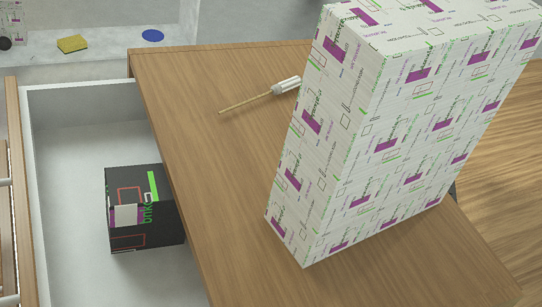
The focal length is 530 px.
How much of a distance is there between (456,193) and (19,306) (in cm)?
73.6

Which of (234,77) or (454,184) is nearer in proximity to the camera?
(234,77)

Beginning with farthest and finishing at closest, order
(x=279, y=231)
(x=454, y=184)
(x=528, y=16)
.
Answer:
(x=454, y=184)
(x=279, y=231)
(x=528, y=16)

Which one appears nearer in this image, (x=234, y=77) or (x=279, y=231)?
(x=279, y=231)

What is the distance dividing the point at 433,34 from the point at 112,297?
0.361 m

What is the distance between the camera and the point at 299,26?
2.707 meters

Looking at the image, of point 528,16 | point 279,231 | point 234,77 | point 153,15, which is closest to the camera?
point 528,16

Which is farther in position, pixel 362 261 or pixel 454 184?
pixel 454 184

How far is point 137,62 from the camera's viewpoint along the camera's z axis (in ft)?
1.983

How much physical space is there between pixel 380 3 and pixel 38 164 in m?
0.421

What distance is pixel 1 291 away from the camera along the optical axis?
24.55 inches

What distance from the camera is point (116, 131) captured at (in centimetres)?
64.4

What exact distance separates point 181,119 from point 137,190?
9.6 cm

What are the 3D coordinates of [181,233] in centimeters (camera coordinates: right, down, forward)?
(-9.0, 8.1, 53.0)

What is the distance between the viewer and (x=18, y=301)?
429 millimetres

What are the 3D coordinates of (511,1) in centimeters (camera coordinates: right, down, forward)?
(17.7, -11.2, 39.0)

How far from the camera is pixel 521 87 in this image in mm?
1295

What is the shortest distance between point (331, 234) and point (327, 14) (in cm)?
18.1

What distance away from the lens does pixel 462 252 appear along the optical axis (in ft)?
1.607

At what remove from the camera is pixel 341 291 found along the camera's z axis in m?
0.435

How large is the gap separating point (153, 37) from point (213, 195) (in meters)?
2.018

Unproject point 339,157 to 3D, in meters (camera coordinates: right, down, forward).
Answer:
(0.047, 0.003, 0.360)

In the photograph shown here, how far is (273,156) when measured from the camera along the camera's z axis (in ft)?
1.757
